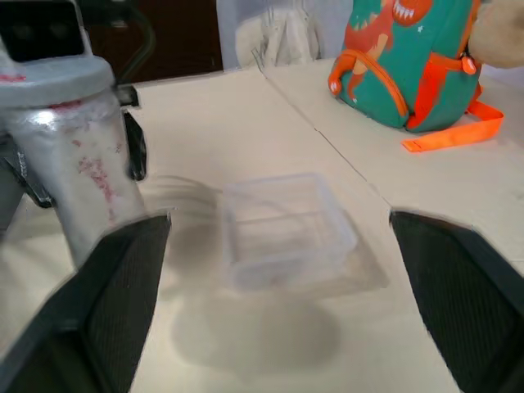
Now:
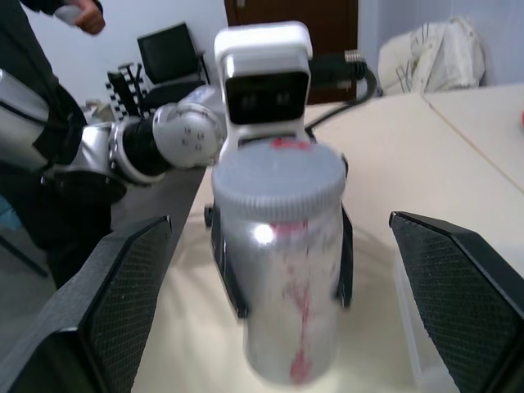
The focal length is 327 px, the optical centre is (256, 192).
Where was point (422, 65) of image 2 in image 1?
[271, 46]
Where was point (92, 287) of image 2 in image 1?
on the gripper
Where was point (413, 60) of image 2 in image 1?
[264, 41]
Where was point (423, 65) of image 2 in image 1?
[272, 46]
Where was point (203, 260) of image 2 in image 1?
[41, 233]
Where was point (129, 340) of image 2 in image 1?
on the gripper
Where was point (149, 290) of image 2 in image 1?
on the gripper
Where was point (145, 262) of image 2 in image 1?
on the gripper
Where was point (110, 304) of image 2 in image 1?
on the gripper
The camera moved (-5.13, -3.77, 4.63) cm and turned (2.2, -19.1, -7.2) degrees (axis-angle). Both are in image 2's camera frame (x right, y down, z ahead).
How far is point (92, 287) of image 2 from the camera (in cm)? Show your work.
Match in image 1: it moves with the camera, so can't triangulate
Estimated depth ≈ 6.2 cm
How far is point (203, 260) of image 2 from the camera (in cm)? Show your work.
Match in image 1: (41, 233)
Lens distortion: small
Without the rotation = (41, 233) rotated by (-2.2, 19.1, 7.2) degrees = (169, 222)
Shift in y = 222 − 260 = -38 px
Pixels from centre = 222 − 192 = 30 px
Depth = (focal length × move down − pixels from centre × move ahead) / shift = (327 × (-3.77) − 30 × 4.63) / (-38) = (-1232.79 − 138.9) / (-38) = -1371.69 / (-38) = 36.1 cm
